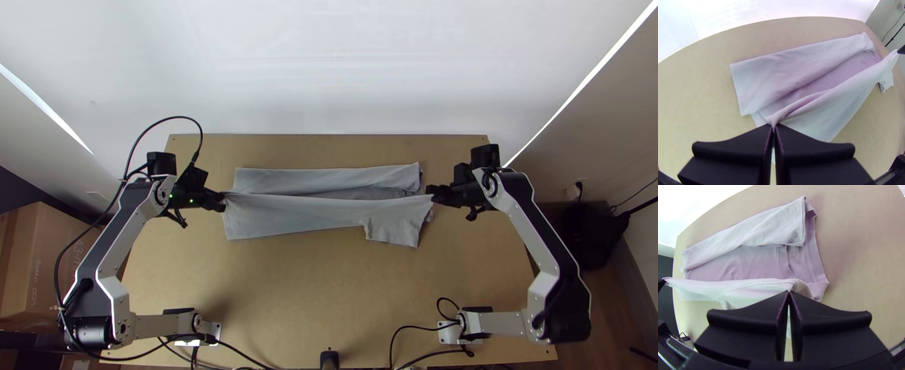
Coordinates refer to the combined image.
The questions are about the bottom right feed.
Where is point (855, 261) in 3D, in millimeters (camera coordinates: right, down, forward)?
(140, -28, 191)

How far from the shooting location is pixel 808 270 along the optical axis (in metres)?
0.226

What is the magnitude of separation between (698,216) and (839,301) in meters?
0.693

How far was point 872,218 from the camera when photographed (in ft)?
0.559

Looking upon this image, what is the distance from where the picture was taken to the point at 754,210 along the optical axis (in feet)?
0.935

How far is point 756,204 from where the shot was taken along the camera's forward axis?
0.284 meters

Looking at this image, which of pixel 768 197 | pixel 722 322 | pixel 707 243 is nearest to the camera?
pixel 722 322

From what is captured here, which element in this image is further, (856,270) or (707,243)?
(707,243)

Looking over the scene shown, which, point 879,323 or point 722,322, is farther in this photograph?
point 879,323

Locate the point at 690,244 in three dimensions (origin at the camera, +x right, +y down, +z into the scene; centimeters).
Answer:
(-44.5, -14.1, 43.3)

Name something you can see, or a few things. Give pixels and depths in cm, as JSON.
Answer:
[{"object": "shirt", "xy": [762, 258], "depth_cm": 26.5}]

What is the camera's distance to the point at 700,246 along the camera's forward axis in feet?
1.253

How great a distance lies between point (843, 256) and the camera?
20.0 centimetres

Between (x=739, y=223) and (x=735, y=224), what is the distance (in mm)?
46

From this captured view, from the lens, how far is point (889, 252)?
159 mm

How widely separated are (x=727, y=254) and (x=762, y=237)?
0.439ft

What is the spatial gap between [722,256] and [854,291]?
35.3cm

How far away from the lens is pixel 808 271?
226 mm
